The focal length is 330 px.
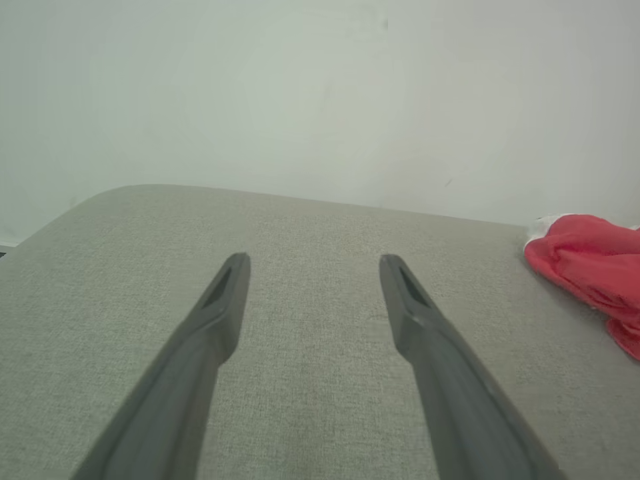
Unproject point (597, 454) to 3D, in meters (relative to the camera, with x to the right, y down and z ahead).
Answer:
(0.176, 0.136, 0.196)

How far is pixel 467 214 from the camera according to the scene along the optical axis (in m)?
0.681

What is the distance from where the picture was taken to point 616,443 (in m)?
0.203

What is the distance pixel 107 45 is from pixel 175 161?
0.214 m

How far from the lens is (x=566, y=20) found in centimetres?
52.8

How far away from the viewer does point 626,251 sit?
11.65 inches

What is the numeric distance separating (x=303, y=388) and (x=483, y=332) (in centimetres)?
15.7

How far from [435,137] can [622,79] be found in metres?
0.333

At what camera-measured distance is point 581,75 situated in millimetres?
566

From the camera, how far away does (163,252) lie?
30.9 centimetres

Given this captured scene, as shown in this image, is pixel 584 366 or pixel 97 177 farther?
pixel 97 177

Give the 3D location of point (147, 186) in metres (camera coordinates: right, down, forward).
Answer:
(-0.264, -0.083, 0.484)

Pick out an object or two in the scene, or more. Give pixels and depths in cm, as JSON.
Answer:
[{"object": "garment", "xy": [636, 280], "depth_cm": 27.1}]

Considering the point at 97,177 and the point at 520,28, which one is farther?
the point at 97,177

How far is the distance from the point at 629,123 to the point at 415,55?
0.428 m

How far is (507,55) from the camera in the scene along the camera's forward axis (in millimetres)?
551

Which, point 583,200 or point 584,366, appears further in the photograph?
point 583,200

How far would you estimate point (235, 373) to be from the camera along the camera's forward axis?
209mm
